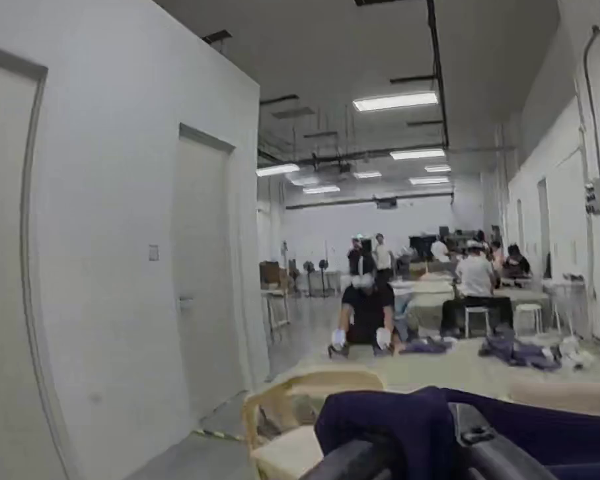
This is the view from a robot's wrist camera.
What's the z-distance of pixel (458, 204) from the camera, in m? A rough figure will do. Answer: 7.10 m
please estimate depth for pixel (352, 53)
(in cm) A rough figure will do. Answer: 699 cm
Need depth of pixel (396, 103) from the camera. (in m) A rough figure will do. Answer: 5.36 m
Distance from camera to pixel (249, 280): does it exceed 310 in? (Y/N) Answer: N
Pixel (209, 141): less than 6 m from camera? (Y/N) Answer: Y
